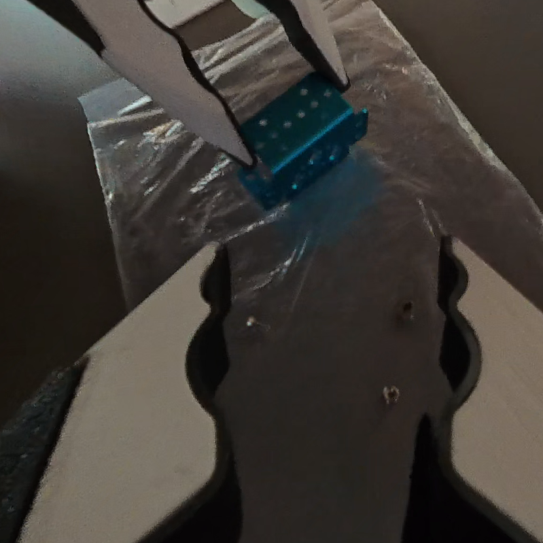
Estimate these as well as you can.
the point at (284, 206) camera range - 0.246m
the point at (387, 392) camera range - 0.183m
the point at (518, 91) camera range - 0.230m
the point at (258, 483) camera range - 0.185m
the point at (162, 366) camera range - 0.093m
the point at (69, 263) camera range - 0.277m
